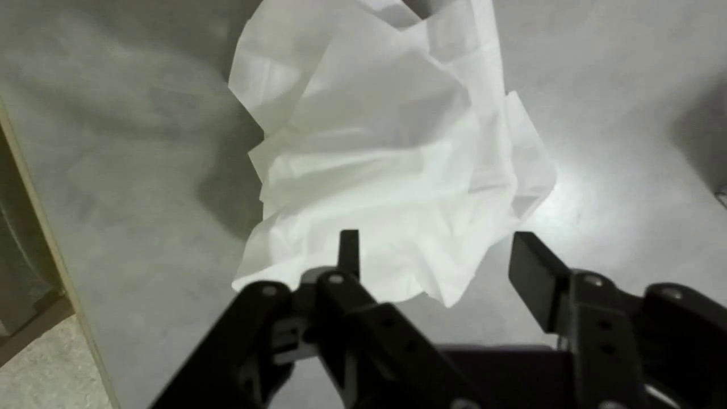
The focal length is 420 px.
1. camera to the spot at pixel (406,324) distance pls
Roughly 9.5 centimetres.
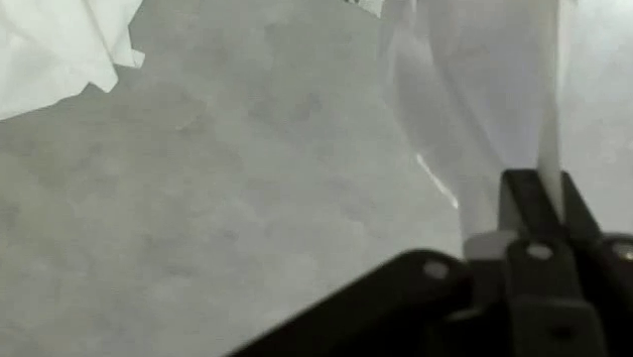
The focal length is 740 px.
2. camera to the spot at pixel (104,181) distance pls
Roughly 64.5 centimetres.
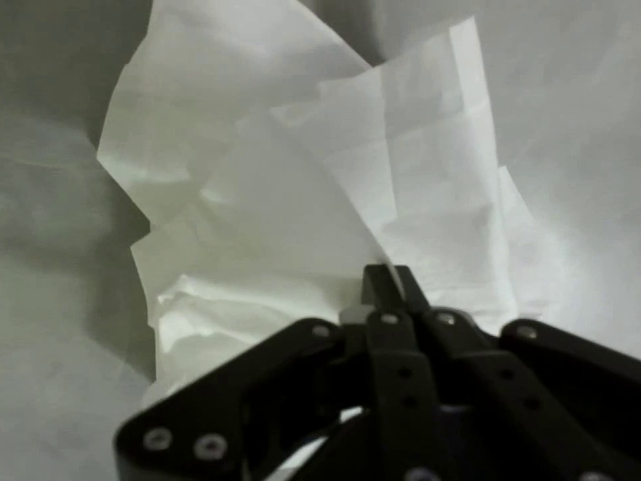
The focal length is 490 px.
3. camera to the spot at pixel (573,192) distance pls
Roughly 25.5 centimetres.
